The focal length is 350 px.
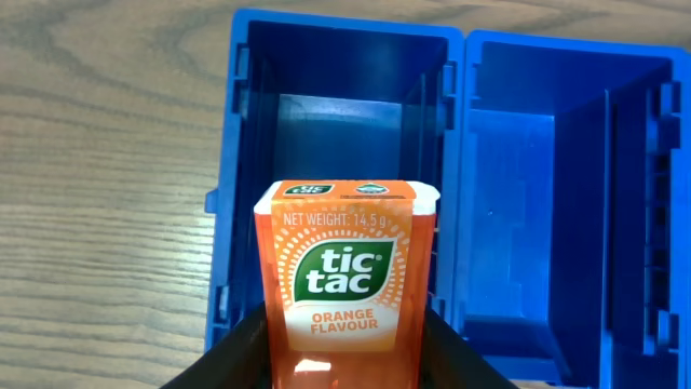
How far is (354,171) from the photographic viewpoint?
22.2 centimetres

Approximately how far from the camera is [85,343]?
21.6 centimetres

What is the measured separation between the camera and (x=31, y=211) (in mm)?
220

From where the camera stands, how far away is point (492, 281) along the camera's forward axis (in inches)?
8.73

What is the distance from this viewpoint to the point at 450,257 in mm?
139

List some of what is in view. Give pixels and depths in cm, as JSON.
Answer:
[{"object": "orange box", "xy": [348, 282], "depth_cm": 7.5}, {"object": "blue tray", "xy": [454, 119], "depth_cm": 14.5}]

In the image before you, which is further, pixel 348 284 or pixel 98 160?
pixel 98 160

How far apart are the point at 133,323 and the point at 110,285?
0.091 feet

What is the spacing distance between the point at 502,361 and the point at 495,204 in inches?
3.65

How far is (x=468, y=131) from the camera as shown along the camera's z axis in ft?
0.472

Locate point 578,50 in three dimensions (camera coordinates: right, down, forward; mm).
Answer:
(104, -63, 149)

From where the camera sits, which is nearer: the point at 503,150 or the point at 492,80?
the point at 492,80

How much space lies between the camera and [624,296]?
169mm

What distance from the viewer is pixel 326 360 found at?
0.080m

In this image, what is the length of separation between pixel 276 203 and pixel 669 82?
181mm

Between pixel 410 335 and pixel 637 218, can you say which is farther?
pixel 637 218

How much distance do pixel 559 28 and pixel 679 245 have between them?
0.540 feet

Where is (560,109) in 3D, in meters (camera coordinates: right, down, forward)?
(0.138, -0.053, 0.215)
